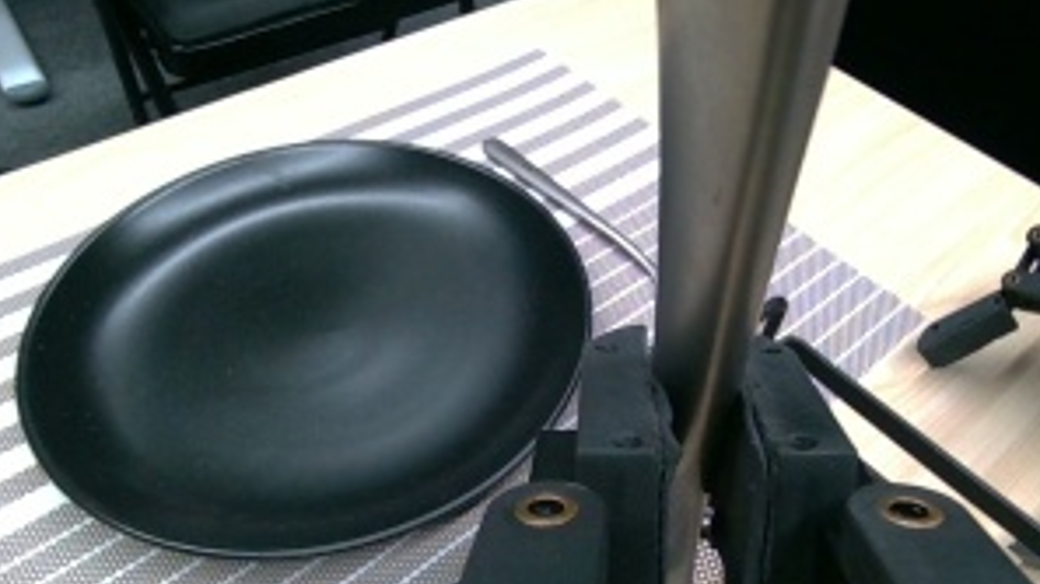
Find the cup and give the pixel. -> No cup in view
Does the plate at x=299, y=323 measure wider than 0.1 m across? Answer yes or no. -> Yes
